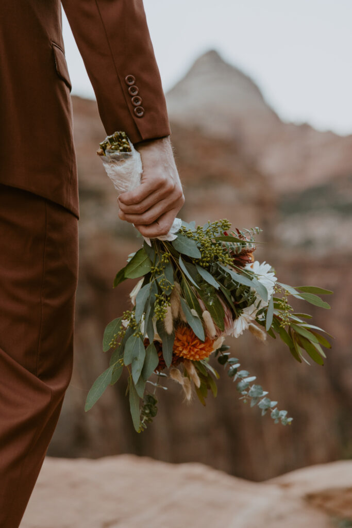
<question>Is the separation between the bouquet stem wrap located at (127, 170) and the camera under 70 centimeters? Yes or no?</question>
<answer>No.</answer>
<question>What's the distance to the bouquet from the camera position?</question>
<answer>104.0 centimeters.</answer>
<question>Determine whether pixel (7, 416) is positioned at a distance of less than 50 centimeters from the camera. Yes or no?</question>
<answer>No.</answer>
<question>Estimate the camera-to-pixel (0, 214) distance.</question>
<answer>97.2 centimeters.</answer>
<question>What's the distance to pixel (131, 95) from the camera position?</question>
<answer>95.4 centimeters.</answer>
